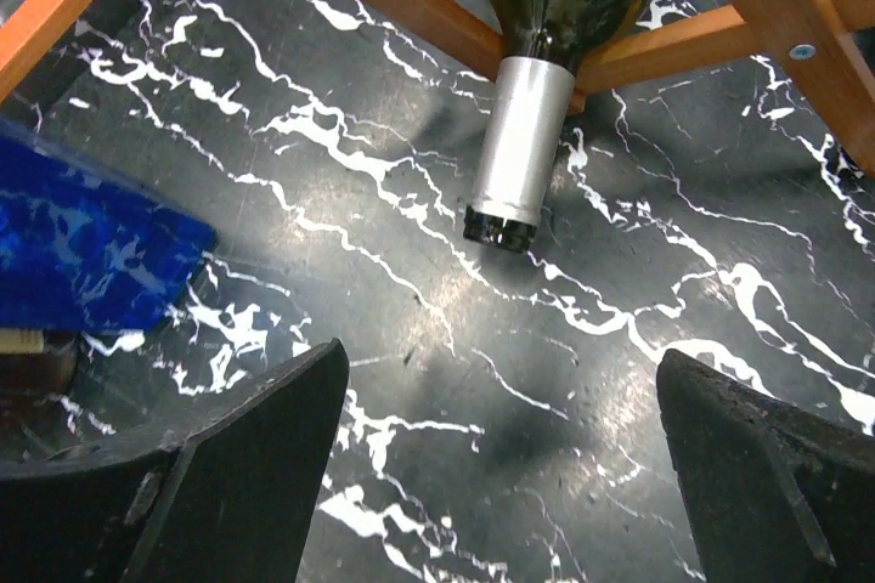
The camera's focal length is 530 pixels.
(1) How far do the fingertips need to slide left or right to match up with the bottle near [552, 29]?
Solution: 19 millimeters right
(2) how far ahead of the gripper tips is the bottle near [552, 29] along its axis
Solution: 107 millimeters
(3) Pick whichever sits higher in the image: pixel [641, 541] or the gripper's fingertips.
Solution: the gripper's fingertips
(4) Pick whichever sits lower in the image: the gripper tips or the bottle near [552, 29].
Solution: the gripper tips
